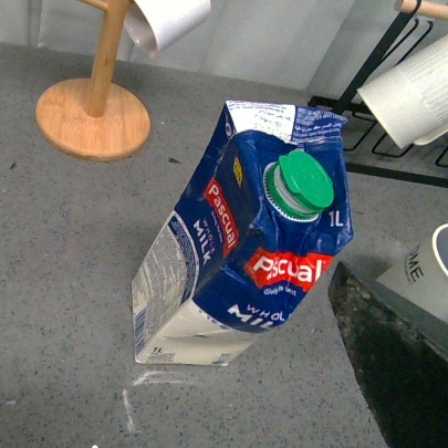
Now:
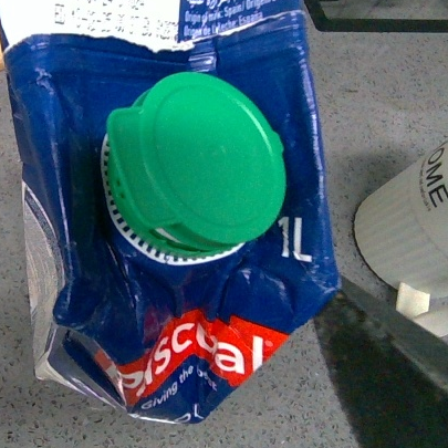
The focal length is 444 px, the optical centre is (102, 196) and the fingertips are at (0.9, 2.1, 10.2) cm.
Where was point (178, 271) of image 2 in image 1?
[290, 223]
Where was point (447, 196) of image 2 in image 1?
[421, 273]
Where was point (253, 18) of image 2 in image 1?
[321, 137]
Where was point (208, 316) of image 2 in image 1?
[296, 254]
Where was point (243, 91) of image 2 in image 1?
[317, 161]
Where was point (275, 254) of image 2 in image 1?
[327, 225]
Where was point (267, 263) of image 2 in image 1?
[324, 229]
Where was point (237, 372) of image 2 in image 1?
[307, 281]
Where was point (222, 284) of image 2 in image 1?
[304, 237]
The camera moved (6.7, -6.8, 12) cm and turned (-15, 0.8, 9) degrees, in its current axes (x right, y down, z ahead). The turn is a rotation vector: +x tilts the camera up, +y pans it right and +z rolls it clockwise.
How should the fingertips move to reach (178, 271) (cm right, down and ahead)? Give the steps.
Match in image 1: (290, 223)
Lens distortion: small
With the camera's turn undone = (290, 223) rotated by (15, -0.8, -9) degrees = (280, 76)
Shift in y = 76 − 271 = -195 px
Pixels from centre = 76 − 196 = -120 px
Depth = (focal length × move down − pixels from centre × move ahead) ÷ shift = (444 × (-6.8) − (-120) × 12) ÷ (-195) = (-3019.2 − (-1440)) ÷ (-195) = -1579.2 ÷ (-195) = 8.1 cm
Right of the camera = (x − centre x) × depth ÷ focal length = (178 − 102) × 8.1 ÷ 444 = 1.4 cm
Down from the camera = (y − centre y) × depth ÷ focal length = (271 − 196) × 8.1 ÷ 444 = 1.4 cm
Offset = (right, down, depth) − fingertips = (1.4, 1.4, 8.1) − (0.9, 2.1, 10.2) = (0.5, -0.7, -2.1) cm
Between the fingers? maybe
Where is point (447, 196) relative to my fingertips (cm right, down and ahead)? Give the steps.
Match in image 1: (421, 273)
Lens distortion: small
With the camera's turn undone = (421, 273) rotated by (15, -0.8, -9) degrees = (412, 106)
Shift in y = 106 − 196 = -90 px
Pixels from centre = 106 − 196 = -90 px
Depth = (focal length × move down − pixels from centre × move ahead) ÷ shift = (444 × (-6.8) − (-90) × 12) ÷ (-90) = (-3019.2 − (-1080)) ÷ (-90) = -1939.2 ÷ (-90) = 21.5 cm
Right of the camera ≈ 16.9 cm
Down from the camera ≈ 0.0 cm
Offset = (right, down, depth) − fingertips = (16.9, 0.0, 21.5) − (0.9, 2.1, 10.2) = (16.0, -2.1, 11.3) cm
Between the fingers? no
